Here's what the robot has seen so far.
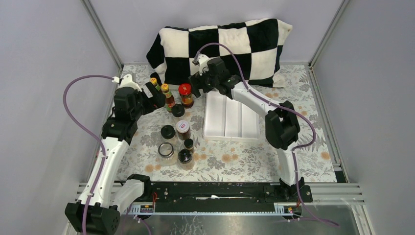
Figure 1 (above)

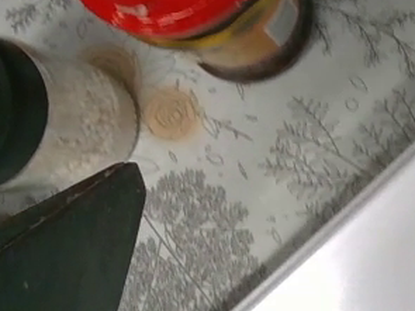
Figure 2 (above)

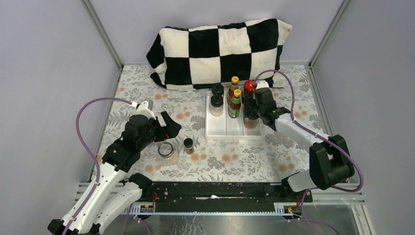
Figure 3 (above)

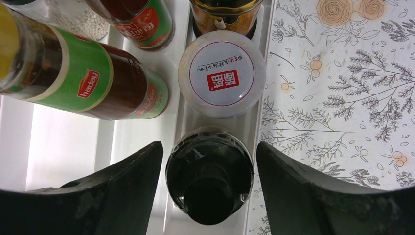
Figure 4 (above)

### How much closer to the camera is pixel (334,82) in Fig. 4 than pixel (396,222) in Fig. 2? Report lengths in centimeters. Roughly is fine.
5

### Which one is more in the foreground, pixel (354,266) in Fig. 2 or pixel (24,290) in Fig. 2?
pixel (24,290) in Fig. 2

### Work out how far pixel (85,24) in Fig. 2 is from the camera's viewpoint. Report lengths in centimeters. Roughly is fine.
34

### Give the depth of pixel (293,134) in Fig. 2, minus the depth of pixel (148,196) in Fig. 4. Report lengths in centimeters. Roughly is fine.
18

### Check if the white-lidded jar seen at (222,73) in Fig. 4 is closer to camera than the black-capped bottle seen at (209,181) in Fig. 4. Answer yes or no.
no

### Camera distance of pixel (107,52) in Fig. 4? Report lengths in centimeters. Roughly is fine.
11

